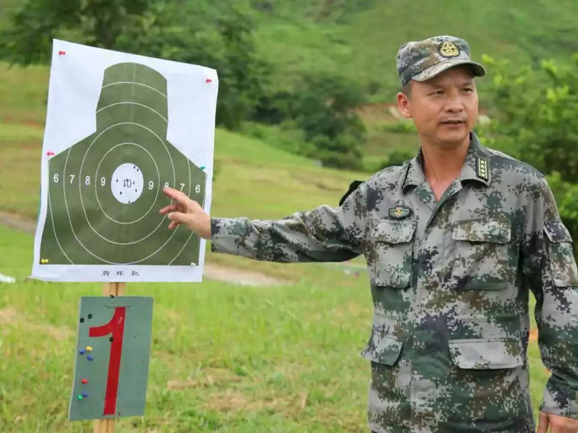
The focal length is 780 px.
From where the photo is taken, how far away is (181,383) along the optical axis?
3763mm

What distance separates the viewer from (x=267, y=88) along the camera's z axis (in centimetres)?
1279

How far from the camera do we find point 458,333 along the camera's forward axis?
1.66m

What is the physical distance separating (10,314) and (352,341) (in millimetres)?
2094

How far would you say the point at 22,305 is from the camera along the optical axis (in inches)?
184

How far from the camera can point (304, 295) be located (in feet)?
20.7

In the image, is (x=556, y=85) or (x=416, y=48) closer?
(x=416, y=48)

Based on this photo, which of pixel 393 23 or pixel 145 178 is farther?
pixel 393 23

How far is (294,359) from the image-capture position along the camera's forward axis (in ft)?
14.5

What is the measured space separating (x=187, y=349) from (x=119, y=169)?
2.22 meters

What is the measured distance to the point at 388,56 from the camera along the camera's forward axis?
72.8 ft

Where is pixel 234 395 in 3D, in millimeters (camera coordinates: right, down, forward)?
(-261, 865, 3752)

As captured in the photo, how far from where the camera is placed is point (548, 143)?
11287mm

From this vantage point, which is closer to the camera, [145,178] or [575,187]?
[145,178]

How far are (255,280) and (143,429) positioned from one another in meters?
4.11

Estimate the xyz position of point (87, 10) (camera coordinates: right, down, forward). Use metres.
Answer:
(-2.35, -2.40, 9.08)

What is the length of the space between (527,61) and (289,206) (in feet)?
50.6

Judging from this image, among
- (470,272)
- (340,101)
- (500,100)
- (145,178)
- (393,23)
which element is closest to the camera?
(470,272)

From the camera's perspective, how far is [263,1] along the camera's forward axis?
17.6 meters

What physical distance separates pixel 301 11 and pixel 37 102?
1172cm

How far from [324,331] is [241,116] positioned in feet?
17.1

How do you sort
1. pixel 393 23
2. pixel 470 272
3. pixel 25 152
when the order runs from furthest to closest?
pixel 393 23 → pixel 25 152 → pixel 470 272

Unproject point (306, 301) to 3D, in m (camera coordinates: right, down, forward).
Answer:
(0.14, 0.66, 6.08)
